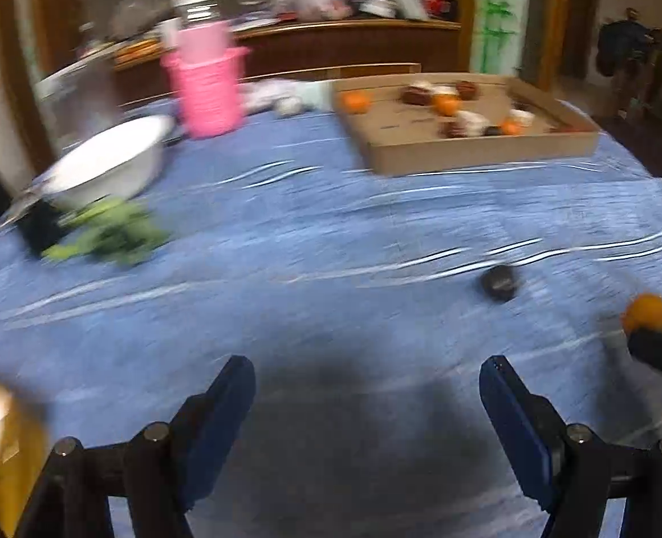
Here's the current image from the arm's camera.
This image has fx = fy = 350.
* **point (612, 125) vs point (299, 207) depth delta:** 165.0 cm
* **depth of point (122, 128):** 34.8 cm
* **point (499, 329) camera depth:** 18.6 cm
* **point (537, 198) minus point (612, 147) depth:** -10.1 cm
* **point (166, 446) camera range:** 6.8 cm
